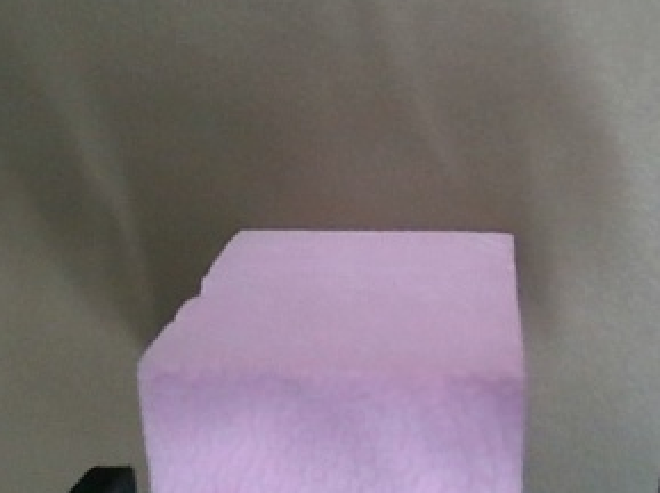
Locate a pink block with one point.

column 339, row 482

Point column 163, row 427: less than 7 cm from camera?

No

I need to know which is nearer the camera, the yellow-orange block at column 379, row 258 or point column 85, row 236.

Not found

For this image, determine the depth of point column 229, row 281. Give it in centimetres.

16.5

